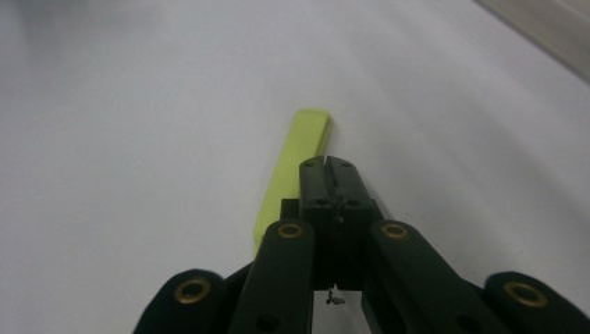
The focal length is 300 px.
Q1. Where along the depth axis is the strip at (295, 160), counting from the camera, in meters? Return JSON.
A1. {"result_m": 0.099}

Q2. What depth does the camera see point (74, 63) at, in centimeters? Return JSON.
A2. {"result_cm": 15.9}

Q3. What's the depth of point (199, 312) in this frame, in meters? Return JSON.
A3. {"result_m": 0.050}

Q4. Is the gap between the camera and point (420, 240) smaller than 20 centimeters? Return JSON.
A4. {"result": true}

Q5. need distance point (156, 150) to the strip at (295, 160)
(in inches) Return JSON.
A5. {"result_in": 2.7}

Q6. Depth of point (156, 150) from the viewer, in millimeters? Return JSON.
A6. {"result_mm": 130}

